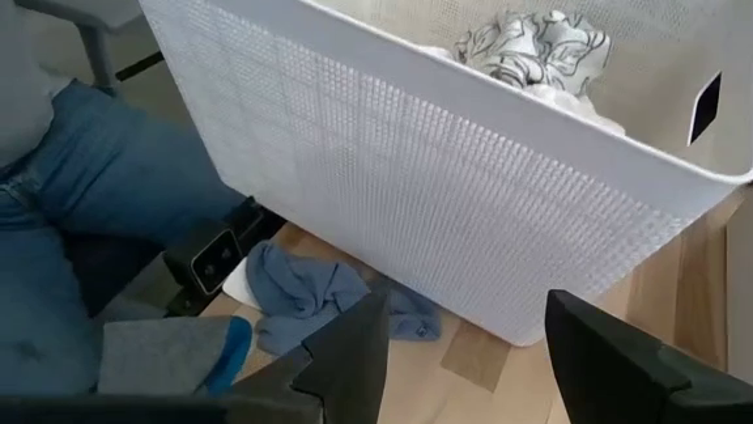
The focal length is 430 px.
<question>Is the bright blue garment at pixel (307, 293) still farther away than 8 cm along the line the tool tip is pointing? True or false?</question>
<answer>True</answer>
<question>Should the end effector go left or right so it's aligned with the bright blue garment at pixel (307, 293)?</question>
<answer>The answer is left.</answer>
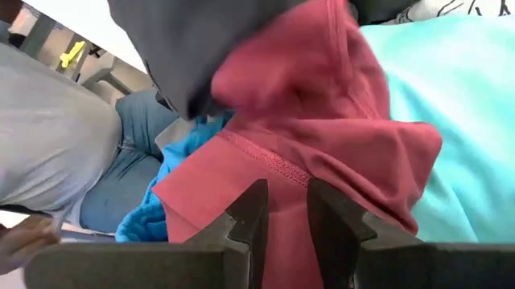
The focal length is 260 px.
<question>Is the maroon garment at pixel (306, 137) still farther away than 3.2 cm along the line the tool tip is pointing? True or false?</question>
<answer>False</answer>
<question>Should the end effector go left or right so it's aligned with the maroon garment at pixel (306, 137)?</question>
<answer>The answer is right.</answer>
